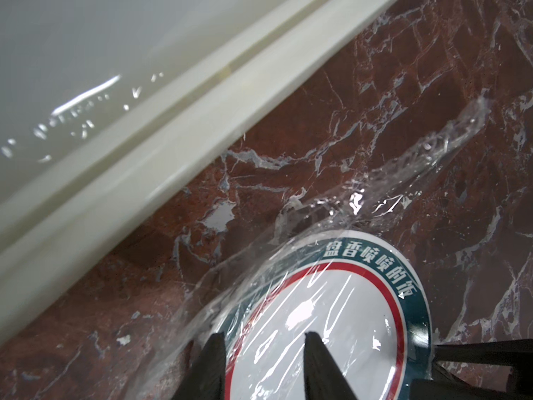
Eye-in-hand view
In order to align with the plastic wrap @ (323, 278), should the arm translate left or right? Answer: right
What's the along-axis gap between the gripper tips and the plastic wrap (millimeters)? Answer: 62 mm
